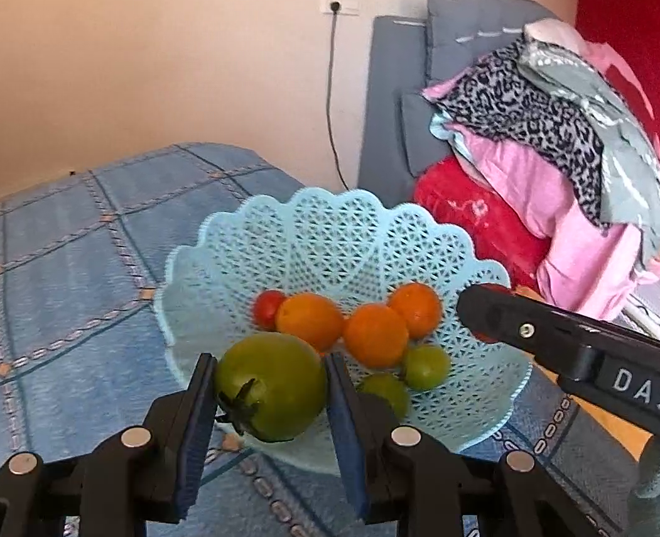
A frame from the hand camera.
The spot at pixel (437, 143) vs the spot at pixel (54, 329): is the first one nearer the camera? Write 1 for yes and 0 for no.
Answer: 0
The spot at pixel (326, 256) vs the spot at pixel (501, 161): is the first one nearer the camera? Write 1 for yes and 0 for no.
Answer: 1
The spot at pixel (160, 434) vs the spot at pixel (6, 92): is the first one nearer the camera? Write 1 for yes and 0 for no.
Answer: 1
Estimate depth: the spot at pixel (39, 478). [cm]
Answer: 5.4 cm
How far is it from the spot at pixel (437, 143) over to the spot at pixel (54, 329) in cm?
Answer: 137.3 cm
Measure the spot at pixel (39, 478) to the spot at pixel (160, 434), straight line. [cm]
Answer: 3.1 cm
